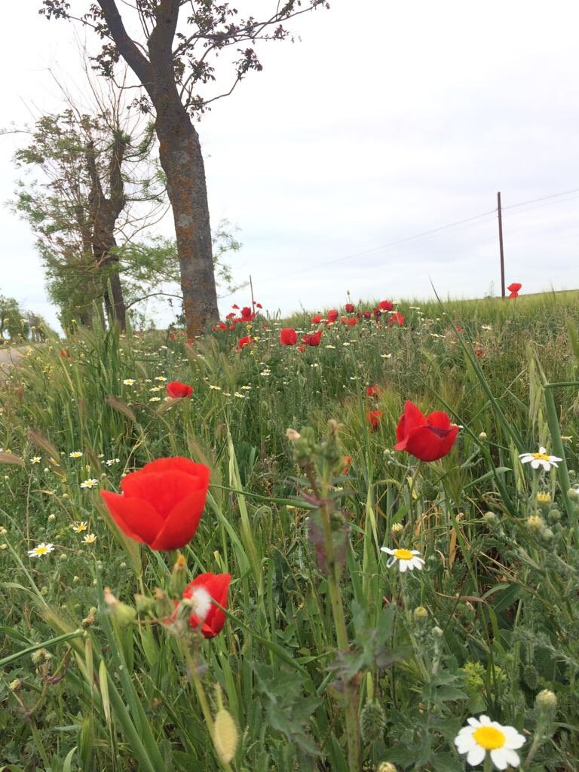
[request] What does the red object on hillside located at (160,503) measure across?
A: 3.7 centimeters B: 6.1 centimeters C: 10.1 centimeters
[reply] B: 6.1 centimeters
